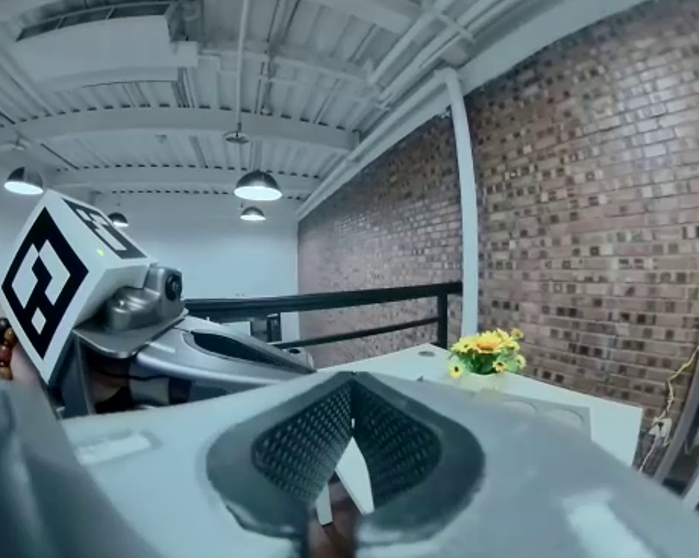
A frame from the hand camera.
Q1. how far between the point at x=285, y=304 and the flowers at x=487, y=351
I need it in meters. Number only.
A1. 0.82

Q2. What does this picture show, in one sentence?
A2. It shows a wide-angle indoor view from a gripper-mounted camera, looking past grey gripper hardware to a white table with a plant in front of a brick wall.

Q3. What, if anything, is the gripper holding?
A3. The gripper does not appear to be holding anything.

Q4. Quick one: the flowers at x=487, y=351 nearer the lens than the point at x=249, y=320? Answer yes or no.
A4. Yes.

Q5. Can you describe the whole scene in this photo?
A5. A grey gripper device fills the foreground, with a similar device beside it carrying a white cube with black square markers. Beyond them is a white table with a small pot of yellow flowers, next to a dark railing. The room has a brick wall on the right and a white ceiling with exposed beams and hanging lamps.

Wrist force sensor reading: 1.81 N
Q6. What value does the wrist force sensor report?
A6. The wrist force sensor reports 1.81 N.

